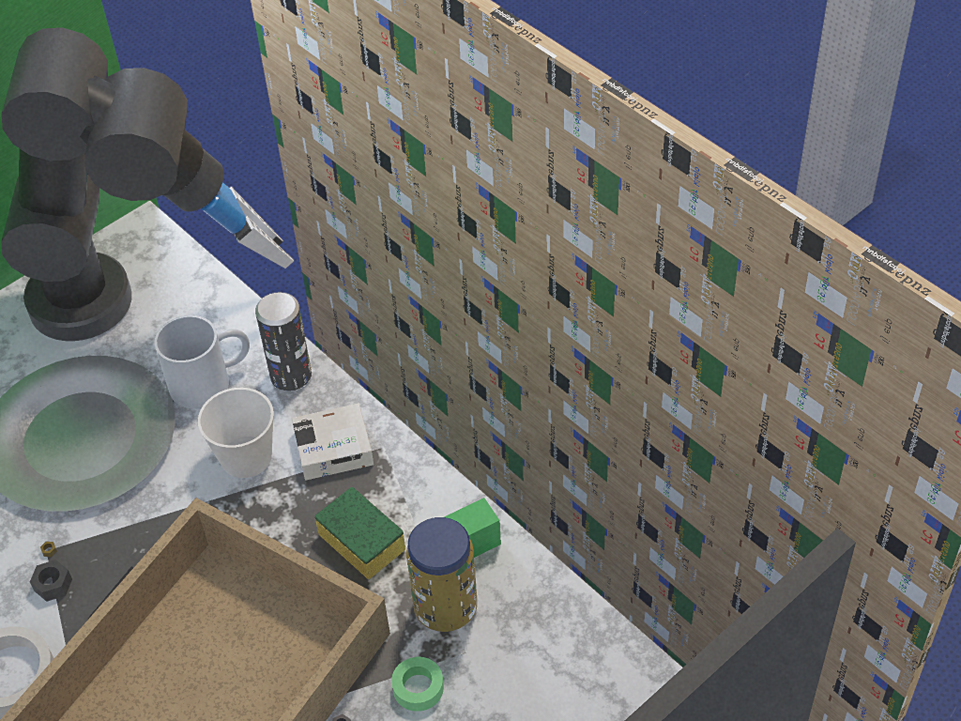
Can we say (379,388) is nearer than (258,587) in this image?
No

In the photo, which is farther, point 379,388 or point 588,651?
point 379,388

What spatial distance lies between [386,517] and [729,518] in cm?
43.8

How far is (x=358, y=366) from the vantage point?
258.8 cm

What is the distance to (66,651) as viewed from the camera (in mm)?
1634

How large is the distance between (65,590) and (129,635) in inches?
4.00

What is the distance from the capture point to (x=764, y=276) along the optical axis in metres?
1.573

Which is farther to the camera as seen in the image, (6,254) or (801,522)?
(6,254)

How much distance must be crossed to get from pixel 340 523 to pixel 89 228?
0.502 meters

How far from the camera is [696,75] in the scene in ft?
12.251

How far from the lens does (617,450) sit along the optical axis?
6.675 ft

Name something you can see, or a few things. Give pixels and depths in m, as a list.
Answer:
- cup (237, 426): 1.885 m
- sponge (360, 532): 1.759 m

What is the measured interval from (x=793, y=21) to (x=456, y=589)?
101.84 inches

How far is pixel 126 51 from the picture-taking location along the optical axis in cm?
388.1

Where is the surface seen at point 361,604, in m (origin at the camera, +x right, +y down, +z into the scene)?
(-0.129, 0.264, 1.672)

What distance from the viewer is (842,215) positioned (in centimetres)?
335.5

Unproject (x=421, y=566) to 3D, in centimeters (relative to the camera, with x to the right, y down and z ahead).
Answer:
(-6.2, 21.6, 162.1)

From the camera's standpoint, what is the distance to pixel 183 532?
1.737 meters
